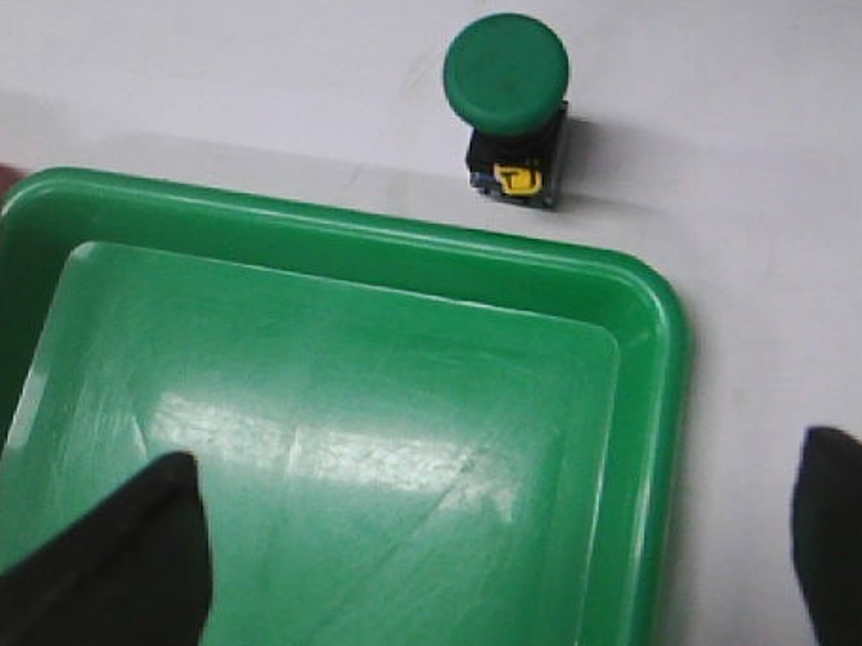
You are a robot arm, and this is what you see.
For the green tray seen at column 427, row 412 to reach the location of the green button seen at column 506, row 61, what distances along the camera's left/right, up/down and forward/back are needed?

right: 0.027 m; up: 0.113 m; back: 0.049 m

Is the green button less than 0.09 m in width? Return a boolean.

true

